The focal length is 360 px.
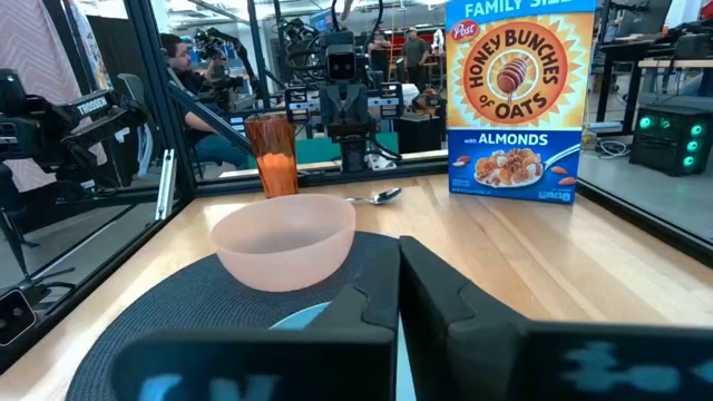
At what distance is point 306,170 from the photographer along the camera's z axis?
2.576ft

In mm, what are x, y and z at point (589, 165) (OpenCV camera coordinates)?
(2106, -298, 3217)

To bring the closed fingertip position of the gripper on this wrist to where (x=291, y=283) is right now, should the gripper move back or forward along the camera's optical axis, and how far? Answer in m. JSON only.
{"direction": "forward", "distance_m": 0.269}

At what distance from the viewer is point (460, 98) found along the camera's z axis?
1.874 ft

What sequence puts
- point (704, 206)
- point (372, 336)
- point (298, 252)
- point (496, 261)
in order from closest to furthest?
1. point (372, 336)
2. point (298, 252)
3. point (496, 261)
4. point (704, 206)

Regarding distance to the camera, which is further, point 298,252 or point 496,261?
point 496,261

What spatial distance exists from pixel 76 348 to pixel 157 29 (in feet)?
1.83

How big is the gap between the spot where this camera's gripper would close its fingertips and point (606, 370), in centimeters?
7.7

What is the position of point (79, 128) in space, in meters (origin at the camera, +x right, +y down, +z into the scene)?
(-0.573, -0.145, 0.740)

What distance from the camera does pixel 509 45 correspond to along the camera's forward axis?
516 mm

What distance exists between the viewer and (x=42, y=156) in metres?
0.70

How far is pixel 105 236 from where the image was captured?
0.60 meters

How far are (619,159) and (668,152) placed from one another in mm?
429

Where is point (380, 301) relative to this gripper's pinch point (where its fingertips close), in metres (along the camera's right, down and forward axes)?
(-0.006, 0.001, -0.042)

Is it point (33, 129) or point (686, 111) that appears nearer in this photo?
point (33, 129)

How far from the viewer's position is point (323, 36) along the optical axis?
0.61 m

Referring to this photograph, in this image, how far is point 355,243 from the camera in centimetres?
49.6

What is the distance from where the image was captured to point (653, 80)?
3.33 meters

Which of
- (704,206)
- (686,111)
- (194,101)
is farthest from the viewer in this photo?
(686,111)

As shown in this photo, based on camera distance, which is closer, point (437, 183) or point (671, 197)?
point (437, 183)

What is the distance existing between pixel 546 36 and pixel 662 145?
326.9 cm

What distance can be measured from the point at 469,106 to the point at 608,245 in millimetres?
275

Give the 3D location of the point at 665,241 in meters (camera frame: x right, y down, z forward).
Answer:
(0.369, 0.051, 0.425)

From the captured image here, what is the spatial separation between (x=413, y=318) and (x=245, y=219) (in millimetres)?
411

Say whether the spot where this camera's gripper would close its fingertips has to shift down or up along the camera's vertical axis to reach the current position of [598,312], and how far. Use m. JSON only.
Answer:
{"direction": "down", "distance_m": 0.087}

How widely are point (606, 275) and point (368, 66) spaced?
1.440 ft

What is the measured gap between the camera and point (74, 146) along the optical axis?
2.342 feet
